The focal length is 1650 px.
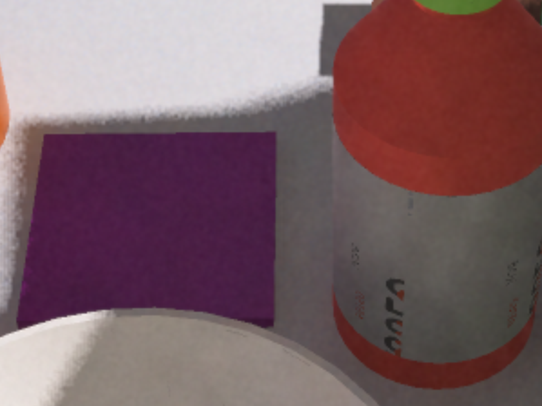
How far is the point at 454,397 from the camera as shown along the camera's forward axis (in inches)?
21.57

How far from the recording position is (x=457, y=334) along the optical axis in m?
0.53

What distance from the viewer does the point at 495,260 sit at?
50.4 centimetres

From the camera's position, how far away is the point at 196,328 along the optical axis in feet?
1.70

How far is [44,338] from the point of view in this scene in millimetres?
515

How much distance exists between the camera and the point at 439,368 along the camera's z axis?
0.54m

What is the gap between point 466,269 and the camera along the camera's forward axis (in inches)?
19.79

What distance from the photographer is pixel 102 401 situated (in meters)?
0.52

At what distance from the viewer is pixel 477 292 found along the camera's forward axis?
513 millimetres
